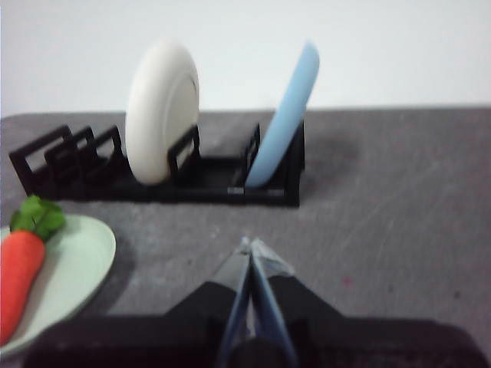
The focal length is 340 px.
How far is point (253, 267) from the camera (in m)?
0.11
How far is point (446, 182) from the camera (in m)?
0.45
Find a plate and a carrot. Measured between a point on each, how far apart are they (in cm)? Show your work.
Plate: pixel (163, 107), depth ~ 40.4 cm
Carrot: pixel (38, 218), depth ~ 38.2 cm
Difference across the image ~ 18.2 cm
Depth difference = 40.4 - 38.2 = 2.2 cm
Straight-line distance = sqrt(difference across the image**2 + depth difference**2) = sqrt(18.2**2 + 2.2**2) = 18.3 cm
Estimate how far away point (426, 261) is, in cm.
33.4
